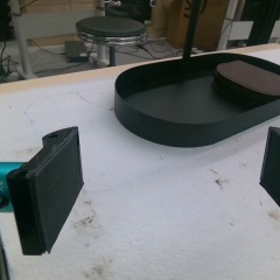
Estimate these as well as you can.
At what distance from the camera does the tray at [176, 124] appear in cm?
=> Close to 24.5 cm.
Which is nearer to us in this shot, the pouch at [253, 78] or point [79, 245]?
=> Point [79, 245] is closest.
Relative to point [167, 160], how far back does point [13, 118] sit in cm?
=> 3.7 cm.
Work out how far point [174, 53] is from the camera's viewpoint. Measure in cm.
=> 250.9 cm, roughly.
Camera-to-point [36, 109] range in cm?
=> Approximately 29.9 cm.
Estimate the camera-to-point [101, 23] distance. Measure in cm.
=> 109.1 cm.
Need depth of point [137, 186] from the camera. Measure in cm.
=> 21.4 cm from the camera.
